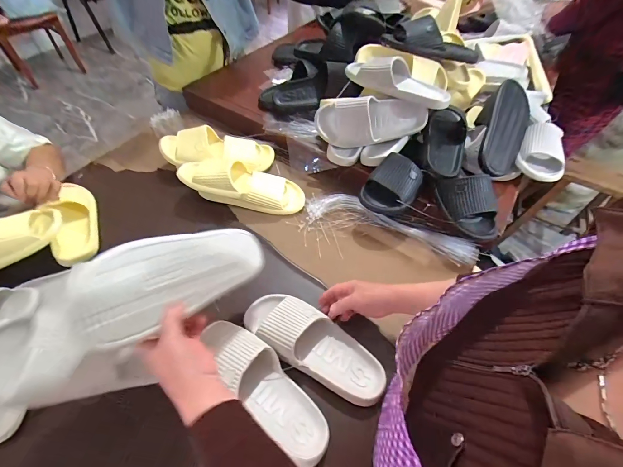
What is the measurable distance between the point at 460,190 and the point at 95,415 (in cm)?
77.9

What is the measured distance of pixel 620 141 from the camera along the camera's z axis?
1483mm

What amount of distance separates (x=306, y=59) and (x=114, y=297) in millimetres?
840

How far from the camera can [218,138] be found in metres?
0.81

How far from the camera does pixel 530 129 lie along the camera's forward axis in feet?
2.45

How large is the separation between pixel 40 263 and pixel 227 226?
37.9 centimetres

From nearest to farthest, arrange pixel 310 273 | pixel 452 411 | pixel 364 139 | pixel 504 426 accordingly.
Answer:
pixel 504 426
pixel 452 411
pixel 310 273
pixel 364 139

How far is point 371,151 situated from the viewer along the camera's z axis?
0.75 metres

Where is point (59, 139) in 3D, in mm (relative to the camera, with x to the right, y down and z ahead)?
(-1717, -640, 2036)

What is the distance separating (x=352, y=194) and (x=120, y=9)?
33.12 inches

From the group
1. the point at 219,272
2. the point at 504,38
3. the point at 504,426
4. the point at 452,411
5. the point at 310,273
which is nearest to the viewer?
the point at 504,426

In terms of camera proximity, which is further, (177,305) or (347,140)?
(347,140)

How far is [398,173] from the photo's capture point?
0.66m

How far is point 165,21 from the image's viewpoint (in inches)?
34.61

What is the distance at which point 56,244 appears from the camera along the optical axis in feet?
2.05

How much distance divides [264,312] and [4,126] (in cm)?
79.7

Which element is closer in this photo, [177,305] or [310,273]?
[177,305]

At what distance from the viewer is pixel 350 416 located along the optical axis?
490 mm

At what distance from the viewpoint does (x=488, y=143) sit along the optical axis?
748mm

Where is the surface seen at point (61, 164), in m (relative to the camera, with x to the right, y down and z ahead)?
(-0.691, -0.192, 0.825)

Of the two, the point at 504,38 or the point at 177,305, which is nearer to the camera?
the point at 177,305

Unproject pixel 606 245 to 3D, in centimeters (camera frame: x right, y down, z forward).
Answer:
(18.5, 0.8, 18.8)

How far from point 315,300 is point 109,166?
0.70 meters
